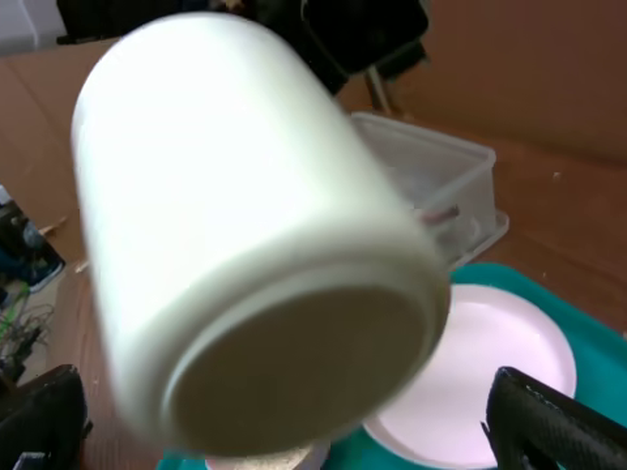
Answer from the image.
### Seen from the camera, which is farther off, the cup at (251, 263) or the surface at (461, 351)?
The surface at (461, 351)

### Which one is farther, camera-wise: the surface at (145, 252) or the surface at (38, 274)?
The surface at (38, 274)

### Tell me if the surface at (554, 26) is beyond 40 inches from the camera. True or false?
False

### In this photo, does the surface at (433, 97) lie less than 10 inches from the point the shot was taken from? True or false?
False

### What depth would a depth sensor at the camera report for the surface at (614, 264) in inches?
About 17.0 inches

